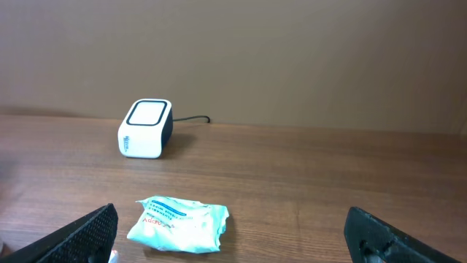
**Is the pale teal wipes packet left or right of the robot hand?**
Left.

**How far is the pale teal wipes packet from where the picture was taken?**
~11.3 inches.

